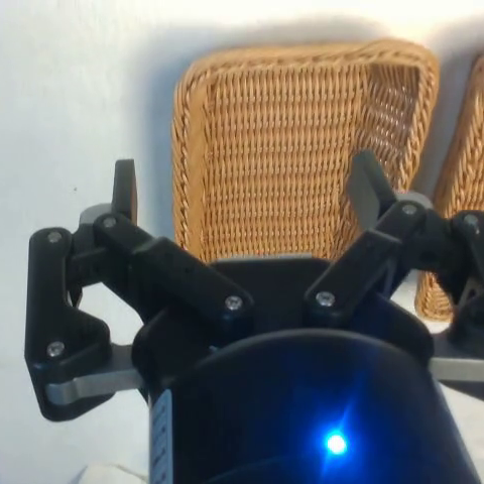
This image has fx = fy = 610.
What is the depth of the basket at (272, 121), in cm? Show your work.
True size ≈ 19.8 cm
Edges: (173, 153), (422, 147)
Apparent size = √((422 − 173)² + (153 − 147)²) = 249 px
Depth = focal length × true size / apparent size = 610 × 19.8 / 249 = 48.5 cm
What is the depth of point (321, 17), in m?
0.477
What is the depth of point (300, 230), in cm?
60.7
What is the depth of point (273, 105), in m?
0.512
